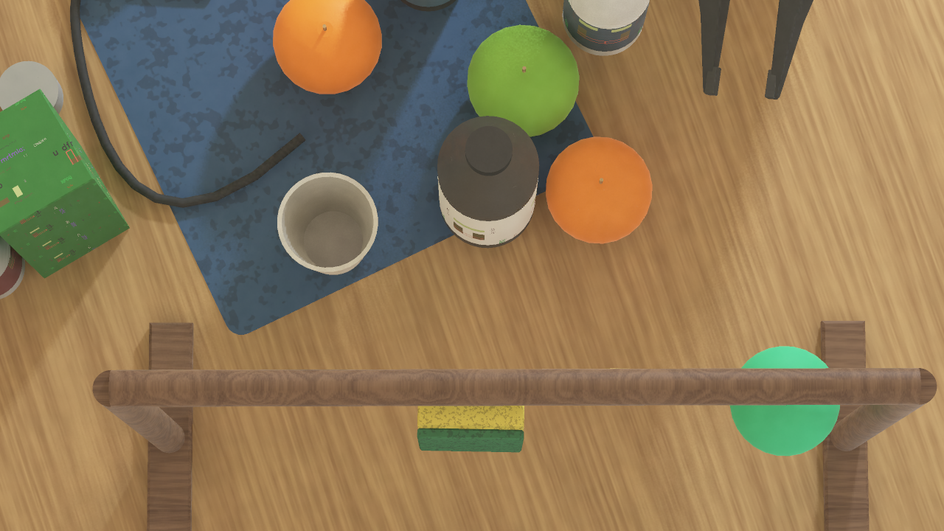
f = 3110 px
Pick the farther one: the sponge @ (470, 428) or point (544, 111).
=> point (544, 111)
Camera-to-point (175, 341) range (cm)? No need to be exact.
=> 215
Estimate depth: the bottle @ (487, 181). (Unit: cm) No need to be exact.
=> 199
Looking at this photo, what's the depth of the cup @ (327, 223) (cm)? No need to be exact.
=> 217
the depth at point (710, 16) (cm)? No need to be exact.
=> 204
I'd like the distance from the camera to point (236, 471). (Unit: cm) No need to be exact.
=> 215
